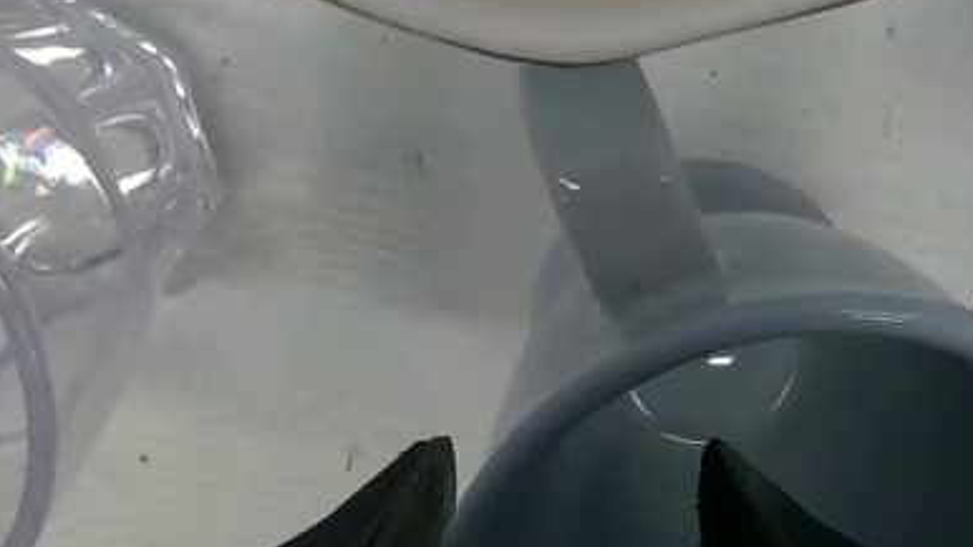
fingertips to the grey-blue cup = 55 millimeters
